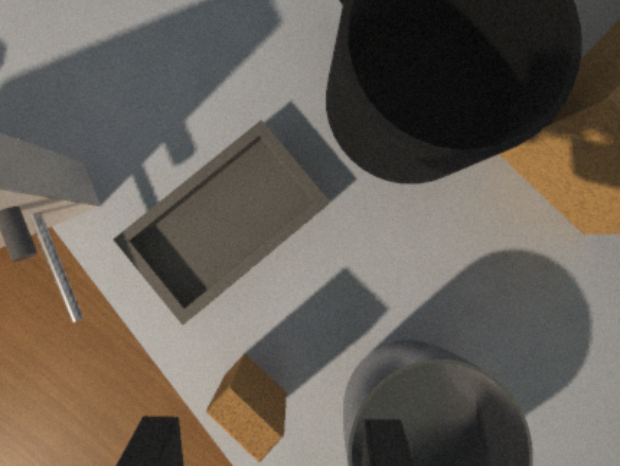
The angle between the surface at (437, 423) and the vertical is 90 deg.
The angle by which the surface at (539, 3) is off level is 90 deg.
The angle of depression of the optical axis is 88 deg.
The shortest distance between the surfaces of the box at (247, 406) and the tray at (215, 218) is 28mm.
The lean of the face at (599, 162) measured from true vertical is 0 deg.
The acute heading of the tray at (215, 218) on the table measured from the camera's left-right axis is 40 deg.
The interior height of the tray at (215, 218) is 10mm.
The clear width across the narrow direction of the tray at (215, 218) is 39mm.
